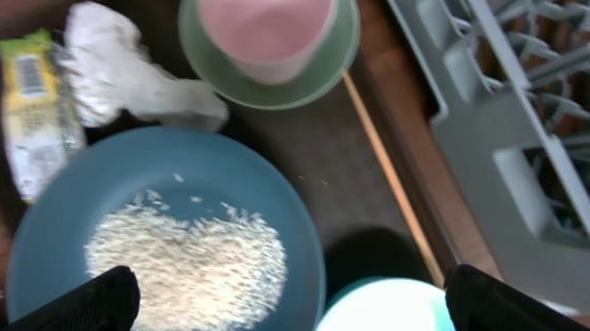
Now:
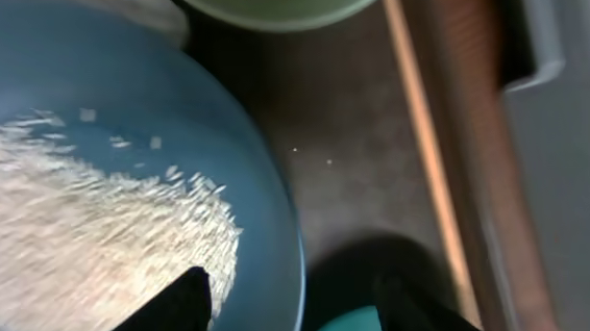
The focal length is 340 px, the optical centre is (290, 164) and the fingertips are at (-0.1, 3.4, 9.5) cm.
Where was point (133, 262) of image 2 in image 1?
[218, 271]
